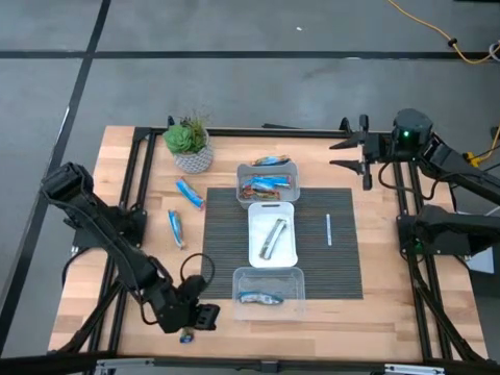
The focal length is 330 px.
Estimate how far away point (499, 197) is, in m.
0.686
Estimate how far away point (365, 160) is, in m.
0.811
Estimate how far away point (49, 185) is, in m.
0.669
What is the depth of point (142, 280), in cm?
68.5
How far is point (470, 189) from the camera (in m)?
0.723
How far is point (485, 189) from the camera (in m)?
0.694
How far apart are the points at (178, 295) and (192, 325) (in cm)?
11.9
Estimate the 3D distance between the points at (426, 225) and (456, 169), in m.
0.243
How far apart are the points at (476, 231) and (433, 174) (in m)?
0.213
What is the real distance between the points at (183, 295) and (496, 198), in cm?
71.1
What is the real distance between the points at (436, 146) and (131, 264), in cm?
71.0
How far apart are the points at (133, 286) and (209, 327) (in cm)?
18.4
